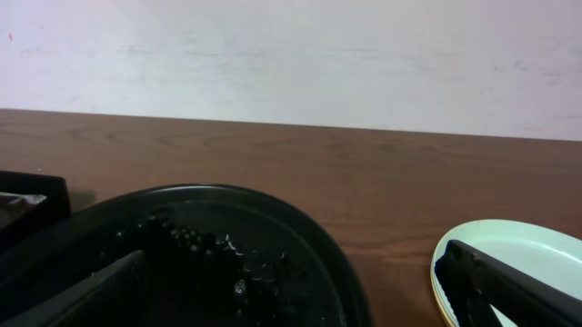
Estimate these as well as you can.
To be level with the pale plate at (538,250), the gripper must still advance 0.165 m.
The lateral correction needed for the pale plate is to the right.
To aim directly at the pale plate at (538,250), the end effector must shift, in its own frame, down.
